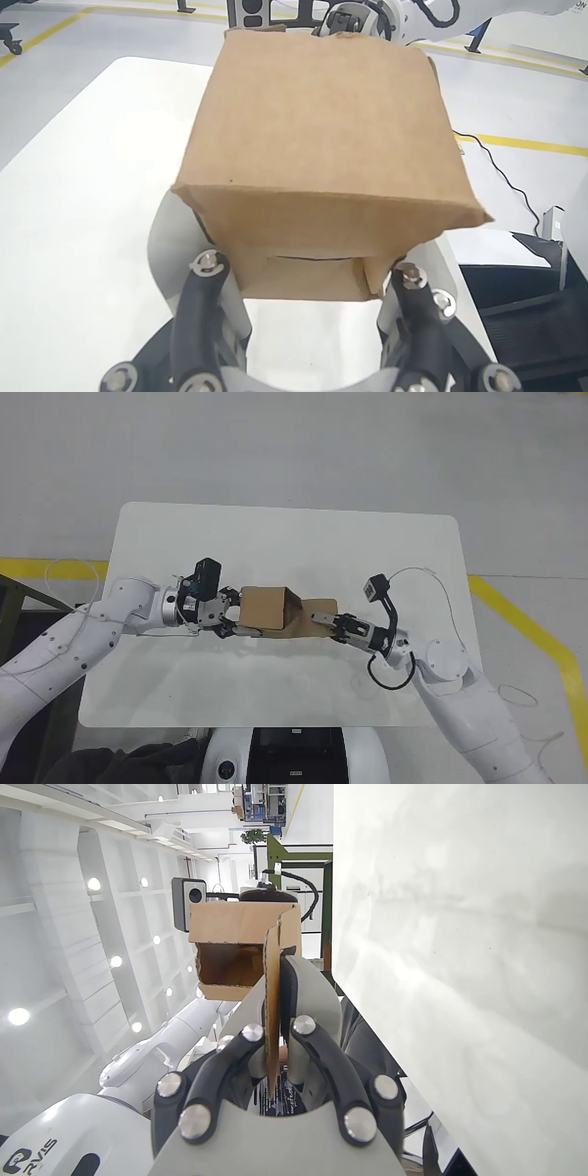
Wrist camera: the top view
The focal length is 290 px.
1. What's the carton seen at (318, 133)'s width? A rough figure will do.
About 74 millimetres.
